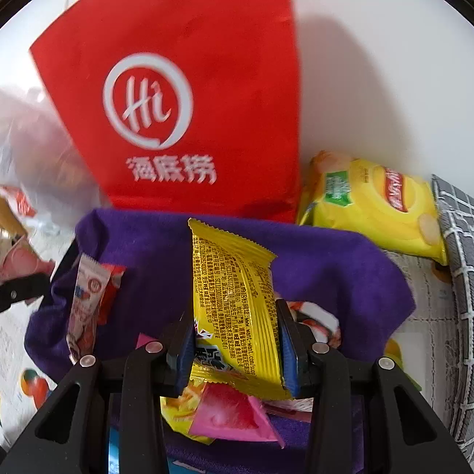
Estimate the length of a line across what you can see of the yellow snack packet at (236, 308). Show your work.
Real size ~ 3.6 cm
Opposite edges: (193, 310), (275, 308)
Apparent size = sqrt((275 - 193)**2 + (310 - 308)**2) = 82 px
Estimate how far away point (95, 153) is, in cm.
18.7
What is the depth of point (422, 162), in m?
0.216
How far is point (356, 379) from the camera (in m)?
0.062
